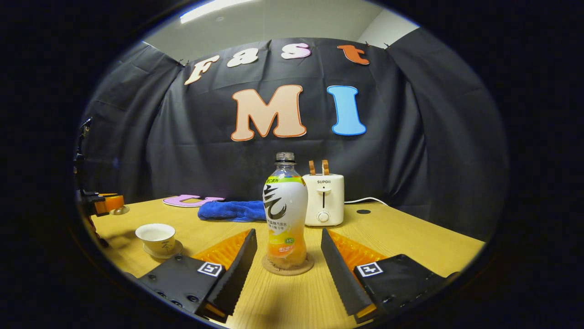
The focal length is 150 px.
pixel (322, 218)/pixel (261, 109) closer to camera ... Pixel (322, 218).
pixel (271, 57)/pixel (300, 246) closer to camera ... Pixel (300, 246).
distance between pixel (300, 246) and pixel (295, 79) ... 36.6 in.
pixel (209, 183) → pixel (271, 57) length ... 42.5 in.
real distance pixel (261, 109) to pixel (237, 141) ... 9.7 in.
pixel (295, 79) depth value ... 29.4 in.
